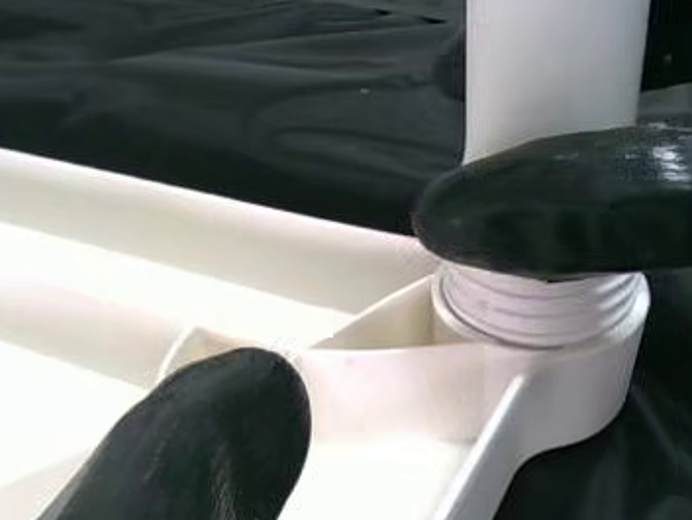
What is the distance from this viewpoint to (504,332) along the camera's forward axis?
0.575 feet

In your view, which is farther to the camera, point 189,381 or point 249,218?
point 249,218

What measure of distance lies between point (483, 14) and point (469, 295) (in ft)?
0.193

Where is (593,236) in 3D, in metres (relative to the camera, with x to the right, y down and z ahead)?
(0.043, -0.004, 0.136)

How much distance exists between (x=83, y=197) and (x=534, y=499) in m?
0.163

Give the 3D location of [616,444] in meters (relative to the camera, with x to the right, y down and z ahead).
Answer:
(0.069, 0.047, 0.197)

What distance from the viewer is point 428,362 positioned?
7.14 inches

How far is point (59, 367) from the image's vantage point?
0.785ft

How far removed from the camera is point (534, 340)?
0.172 metres

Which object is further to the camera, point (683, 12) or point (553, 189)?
point (683, 12)

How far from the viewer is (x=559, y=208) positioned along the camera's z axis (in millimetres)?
137

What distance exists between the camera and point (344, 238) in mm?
218

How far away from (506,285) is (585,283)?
0.017 metres

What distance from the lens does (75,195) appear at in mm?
261

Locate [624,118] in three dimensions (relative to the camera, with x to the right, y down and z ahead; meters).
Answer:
(0.055, -0.028, 0.158)

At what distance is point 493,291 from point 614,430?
5.9cm

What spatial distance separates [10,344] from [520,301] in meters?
0.159

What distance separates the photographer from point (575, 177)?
0.444ft

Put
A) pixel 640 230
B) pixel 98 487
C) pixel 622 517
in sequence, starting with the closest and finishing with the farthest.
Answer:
pixel 98 487, pixel 640 230, pixel 622 517

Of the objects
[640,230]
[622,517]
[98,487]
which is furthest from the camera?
[622,517]

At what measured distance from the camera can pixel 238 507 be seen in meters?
0.080

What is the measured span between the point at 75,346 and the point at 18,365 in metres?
0.018

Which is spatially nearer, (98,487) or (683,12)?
(98,487)
